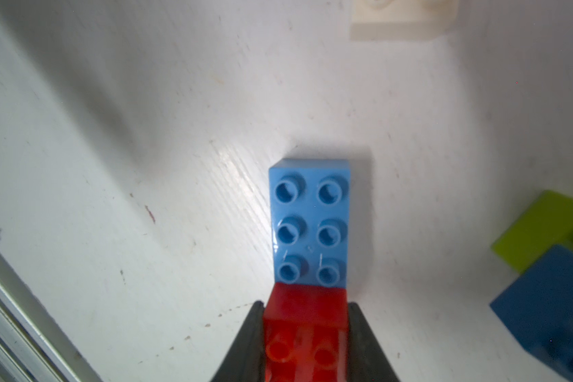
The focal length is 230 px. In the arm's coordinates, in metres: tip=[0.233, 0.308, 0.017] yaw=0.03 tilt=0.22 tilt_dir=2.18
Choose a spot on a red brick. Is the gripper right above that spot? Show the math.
Red brick: pixel (305, 322)
Where the gripper would land: (302, 316)
Offset right in the image ≈ 0.002 m
Offset up in the image ≈ 0.012 m (measured parallel to the ground, though from here the point appears below the landing spot)
Image right, in the arm's axes = (cos(yaw), sin(yaw)) = (cos(0.03), sin(0.03)) = (1.000, 0.030)
Image up, in the arm's axes = (-sin(yaw), cos(yaw)) = (-0.030, 1.000)
Move = offset right × image right + offset up × image up = 0.002 × (1.000, 0.030) + 0.012 × (-0.030, 1.000) = (0.002, 0.012) m
Target = tip + move = (0.233, 0.308) + (0.002, 0.012) = (0.235, 0.320) m
Distance to move = √(0.002² + 0.012²) = 0.012 m
Lined up (within 0.02 m)? 0.012 < 0.02, so yes
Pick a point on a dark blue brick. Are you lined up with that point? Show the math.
Dark blue brick: pixel (568, 312)
Where the gripper would land: (302, 316)
Offset right in the image ≈ 0.081 m
Offset up in the image ≈ 0.024 m
Image right, in the arm's axes = (cos(yaw), sin(yaw)) = (cos(0.03), sin(0.03)) = (1.000, 0.030)
Image up, in the arm's axes = (-sin(yaw), cos(yaw)) = (-0.030, 1.000)
Move = offset right × image right + offset up × image up = 0.081 × (1.000, 0.030) + 0.024 × (-0.030, 1.000) = (0.080, 0.026) m
Target = tip + move = (0.233, 0.308) + (0.080, 0.026) = (0.313, 0.334) m
Distance to move = √(0.080² + 0.026²) = 0.084 m
Lined up (within 0.02 m)? 0.084 ≥ 0.02, so no
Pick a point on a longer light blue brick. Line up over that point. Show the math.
Longer light blue brick: pixel (311, 223)
Where the gripper would land: (302, 316)
Offset right in the image ≈ 0.003 m
Offset up in the image ≈ 0.040 m
Image right, in the arm's axes = (cos(yaw), sin(yaw)) = (cos(0.03), sin(0.03)) = (1.000, 0.030)
Image up, in the arm's axes = (-sin(yaw), cos(yaw)) = (-0.030, 1.000)
Move = offset right × image right + offset up × image up = 0.003 × (1.000, 0.030) + 0.040 × (-0.030, 1.000) = (0.002, 0.040) m
Target = tip + move = (0.233, 0.308) + (0.002, 0.040) = (0.235, 0.348) m
Distance to move = √(0.002² + 0.040²) = 0.040 m
Lined up to begin with (within 0.02 m)? 0.040 ≥ 0.02, so no
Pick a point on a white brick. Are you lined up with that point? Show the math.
White brick: pixel (402, 14)
Where the gripper would land: (302, 316)
Offset right in the image ≈ 0.030 m
Offset up in the image ≈ 0.104 m
Image right, in the arm's axes = (cos(yaw), sin(yaw)) = (cos(0.03), sin(0.03)) = (1.000, 0.030)
Image up, in the arm's axes = (-sin(yaw), cos(yaw)) = (-0.030, 1.000)
Move = offset right × image right + offset up × image up = 0.030 × (1.000, 0.030) + 0.104 × (-0.030, 1.000) = (0.027, 0.105) m
Target = tip + move = (0.233, 0.308) + (0.027, 0.105) = (0.260, 0.413) m
Distance to move = √(0.027² + 0.105²) = 0.108 m
Lined up (within 0.02 m)? 0.108 ≥ 0.02, so no
